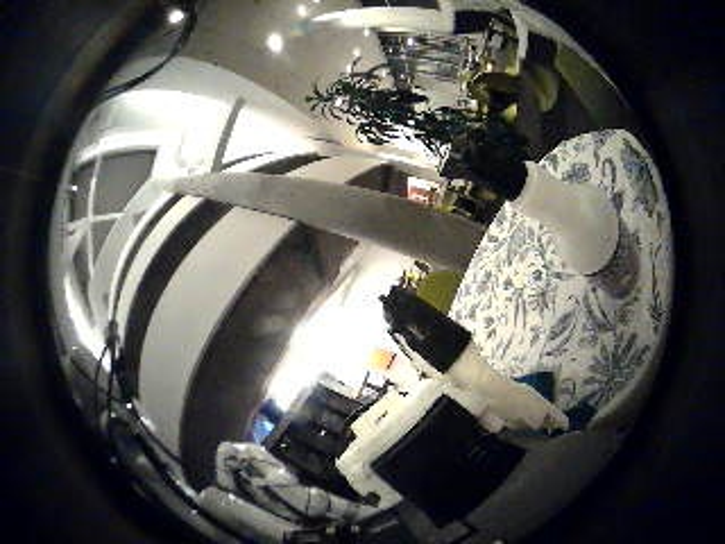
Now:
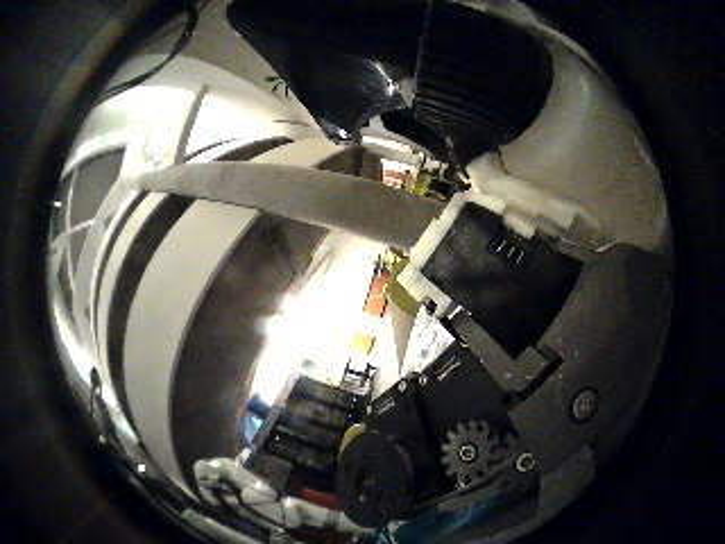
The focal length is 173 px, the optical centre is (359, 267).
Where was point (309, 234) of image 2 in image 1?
[339, 246]
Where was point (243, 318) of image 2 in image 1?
[271, 322]
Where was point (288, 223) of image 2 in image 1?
[321, 234]
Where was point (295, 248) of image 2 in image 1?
[326, 259]
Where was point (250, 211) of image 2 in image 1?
[284, 221]
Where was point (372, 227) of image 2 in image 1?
[401, 242]
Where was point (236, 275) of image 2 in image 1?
[269, 281]
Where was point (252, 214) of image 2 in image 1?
[287, 224]
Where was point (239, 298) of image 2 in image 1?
[269, 301]
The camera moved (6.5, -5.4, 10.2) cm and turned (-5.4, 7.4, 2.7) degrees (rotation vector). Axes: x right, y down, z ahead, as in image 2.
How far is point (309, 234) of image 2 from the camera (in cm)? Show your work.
In image 1: (339, 246)
Lens distortion: small
With the camera's turn undone = (339, 246) rotated by (5.4, -7.4, -2.7) degrees = (314, 230)
Parallax in x = 314 - 309 = 5 px, too small to triangulate
Depth by eye ≈ 291.7 cm
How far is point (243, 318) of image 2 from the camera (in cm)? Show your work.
In image 1: (271, 322)
Lens distortion: too large to triangulate
Depth by eye ≈ 199.6 cm
